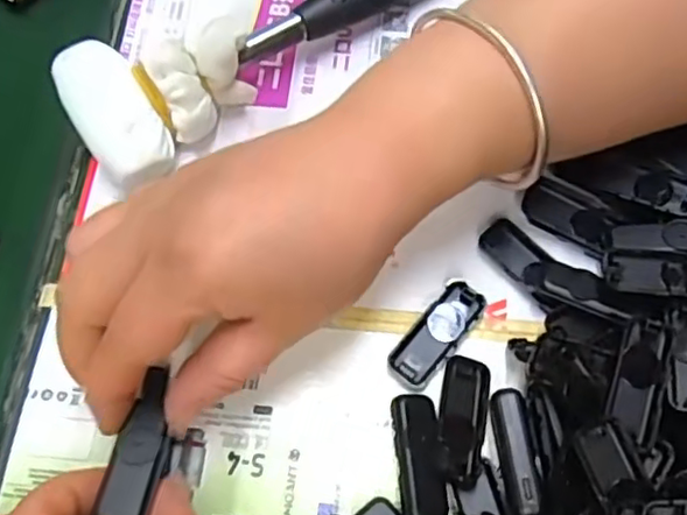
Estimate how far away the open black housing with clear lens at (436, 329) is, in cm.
28.3
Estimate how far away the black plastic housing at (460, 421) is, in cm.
26.8
